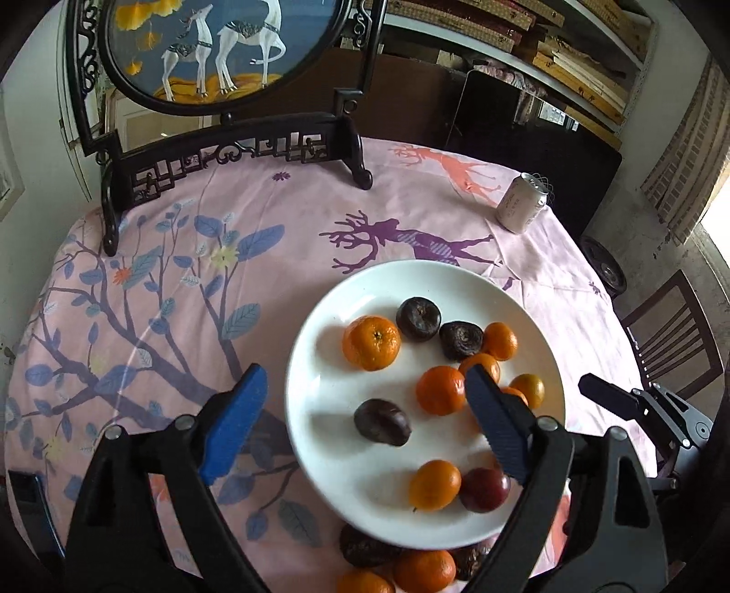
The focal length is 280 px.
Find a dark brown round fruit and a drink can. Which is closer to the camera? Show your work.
Dark brown round fruit: pixel (416, 318), depth ~ 24.0 cm
Drink can: pixel (525, 196), depth ~ 36.0 cm
Depths: 24.0 < 36.0
Closer: dark brown round fruit
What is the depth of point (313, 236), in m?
0.308
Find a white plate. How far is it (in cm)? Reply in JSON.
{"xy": [361, 476], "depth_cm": 16.9}
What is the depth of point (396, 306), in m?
0.260
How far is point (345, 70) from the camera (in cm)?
76.1
